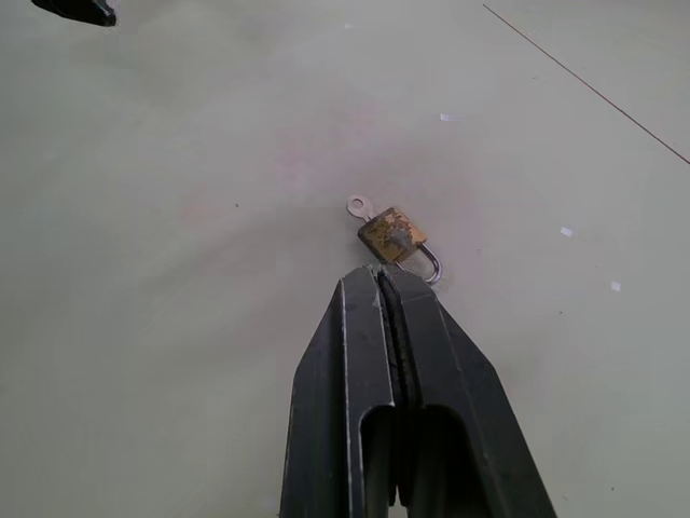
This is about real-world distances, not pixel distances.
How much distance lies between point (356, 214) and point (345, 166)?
0.097 ft

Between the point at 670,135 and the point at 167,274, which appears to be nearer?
the point at 167,274

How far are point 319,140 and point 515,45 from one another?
0.146 meters

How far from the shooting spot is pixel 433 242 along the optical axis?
0.669 feet

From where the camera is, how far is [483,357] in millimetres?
65

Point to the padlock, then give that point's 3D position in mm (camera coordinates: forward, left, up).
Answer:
(392, 234), at (200, -25, 11)

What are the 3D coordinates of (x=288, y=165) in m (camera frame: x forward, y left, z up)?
(0.220, 0.026, 0.048)

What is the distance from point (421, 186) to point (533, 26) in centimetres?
15.4

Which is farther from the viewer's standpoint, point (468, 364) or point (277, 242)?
point (277, 242)

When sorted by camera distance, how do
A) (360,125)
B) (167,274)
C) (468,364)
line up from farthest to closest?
(360,125), (167,274), (468,364)

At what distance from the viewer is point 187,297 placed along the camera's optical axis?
0.595 feet

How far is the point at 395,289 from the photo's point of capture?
0.077 metres

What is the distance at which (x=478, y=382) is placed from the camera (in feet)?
0.203

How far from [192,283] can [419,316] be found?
13.8 cm

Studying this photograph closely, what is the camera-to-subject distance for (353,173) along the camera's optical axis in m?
0.220

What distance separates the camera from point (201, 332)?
17.3cm

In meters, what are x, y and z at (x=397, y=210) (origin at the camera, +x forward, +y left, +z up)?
(0.205, -0.028, 0.023)

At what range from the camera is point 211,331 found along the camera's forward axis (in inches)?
6.81
